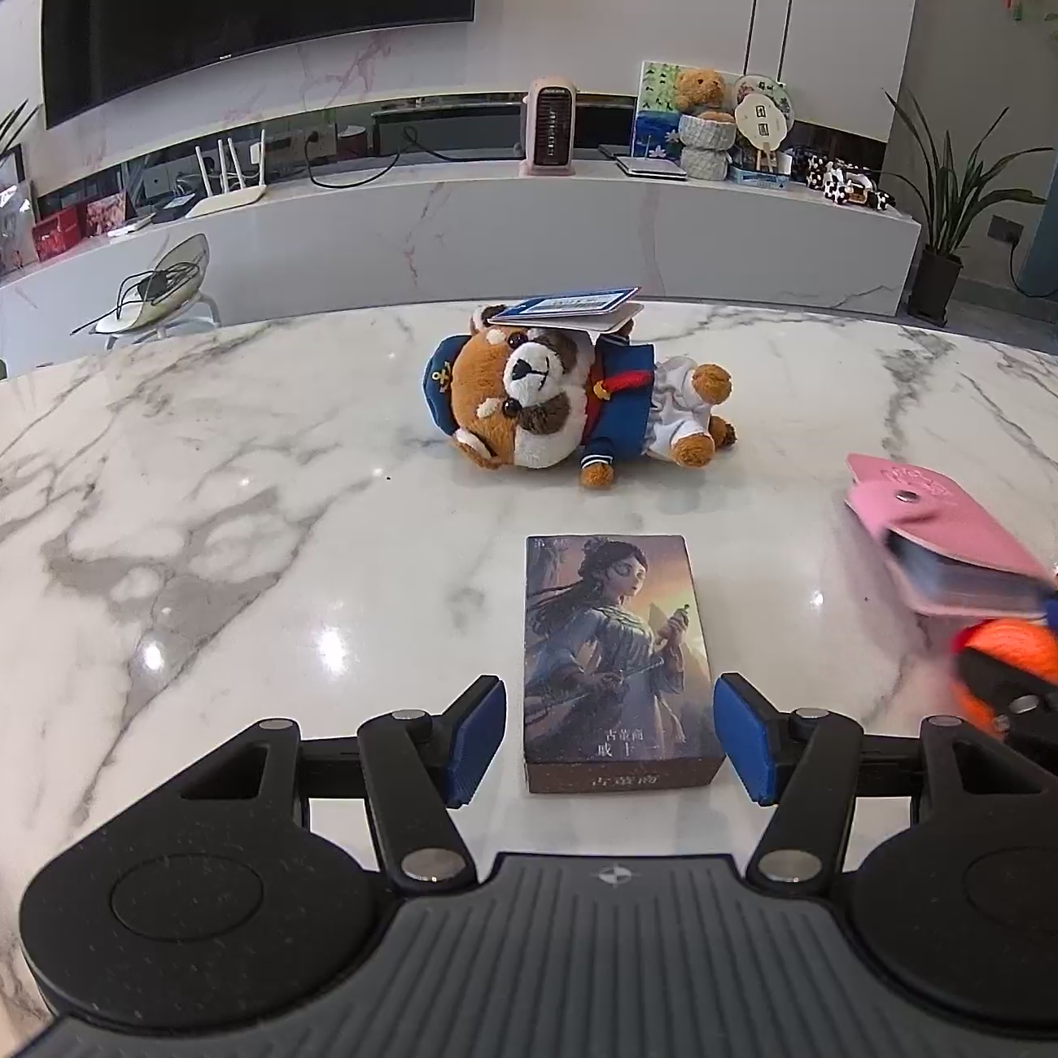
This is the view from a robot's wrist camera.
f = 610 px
Q1. How do I get the plush dog at column 513, row 395 to the location of the small blue card at column 585, row 303? Answer in camera directions: left/right, up/down, forward/back.
A1. Right: 2.8 cm, up: 4.1 cm and forward: 0.5 cm

Q2. For grasp planning: is the width of the illustrated card box at column 617, row 670 less than 11 cm?
A2. Yes

Q3. In the displayed image, does the small blue card lie down or up relative to the illustrated card box at column 617, row 670?
A3. Up

